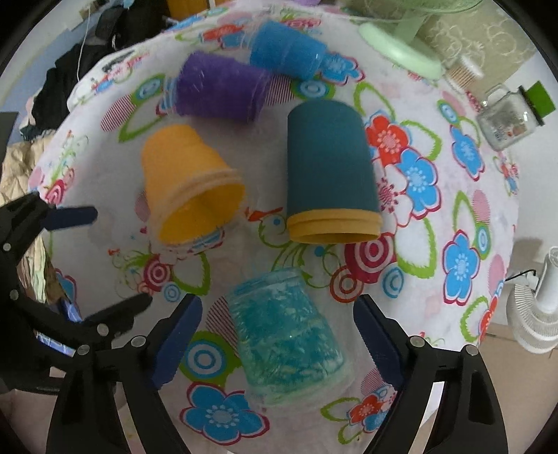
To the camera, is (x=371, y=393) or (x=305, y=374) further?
(x=371, y=393)

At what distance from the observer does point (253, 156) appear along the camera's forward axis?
7.03 inches

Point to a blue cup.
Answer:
(286,49)

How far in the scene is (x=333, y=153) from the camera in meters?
0.126

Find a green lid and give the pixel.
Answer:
[540,99]

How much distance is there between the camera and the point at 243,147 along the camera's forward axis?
0.180m

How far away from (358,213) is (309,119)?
0.076m

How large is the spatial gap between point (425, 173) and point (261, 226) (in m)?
0.186

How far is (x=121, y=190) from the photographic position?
171 mm

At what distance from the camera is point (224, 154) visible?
178mm

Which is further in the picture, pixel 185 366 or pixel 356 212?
pixel 185 366

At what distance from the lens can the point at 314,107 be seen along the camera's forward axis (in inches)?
5.35

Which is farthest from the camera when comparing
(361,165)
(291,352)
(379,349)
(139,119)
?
(139,119)

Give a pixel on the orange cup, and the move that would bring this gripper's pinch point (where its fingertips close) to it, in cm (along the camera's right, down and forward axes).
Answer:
(188, 189), offset (-4.6, -6.2, -2.9)

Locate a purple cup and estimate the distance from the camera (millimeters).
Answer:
[220,87], 132 millimeters

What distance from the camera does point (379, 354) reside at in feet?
0.252

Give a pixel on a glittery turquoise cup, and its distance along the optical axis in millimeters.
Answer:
(289,335), 104 millimeters

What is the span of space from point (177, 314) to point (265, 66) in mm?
230

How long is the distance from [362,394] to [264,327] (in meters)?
0.144

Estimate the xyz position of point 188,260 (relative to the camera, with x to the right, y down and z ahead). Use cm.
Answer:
(-7.3, 1.8, 16.6)

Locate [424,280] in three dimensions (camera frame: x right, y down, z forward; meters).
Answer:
(0.143, 0.041, 0.171)

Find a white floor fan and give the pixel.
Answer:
(537, 314)

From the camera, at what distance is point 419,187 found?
18.3 centimetres
